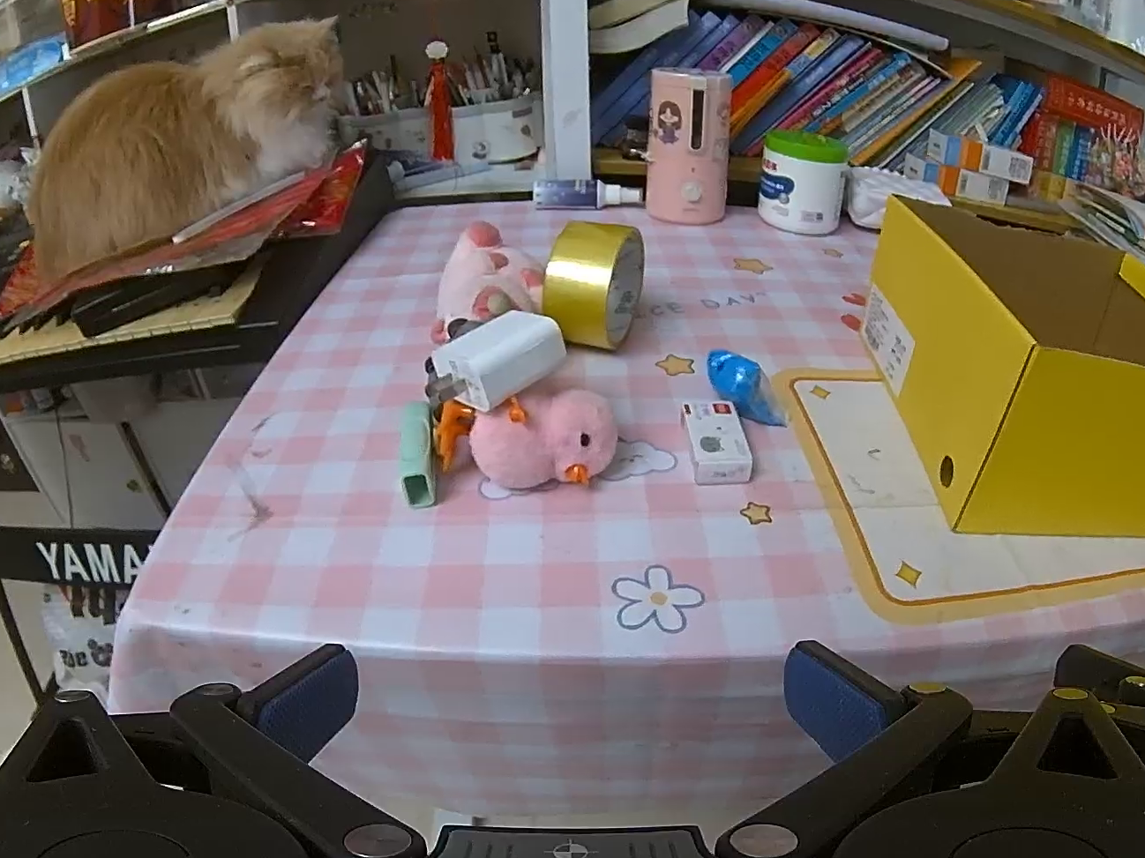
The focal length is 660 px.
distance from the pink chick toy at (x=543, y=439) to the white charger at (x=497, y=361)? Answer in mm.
45 mm
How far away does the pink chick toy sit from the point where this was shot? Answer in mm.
318 mm
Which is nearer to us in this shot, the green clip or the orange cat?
The green clip
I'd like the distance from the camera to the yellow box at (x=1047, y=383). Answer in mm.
245 mm
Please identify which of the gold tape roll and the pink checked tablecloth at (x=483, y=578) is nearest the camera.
The pink checked tablecloth
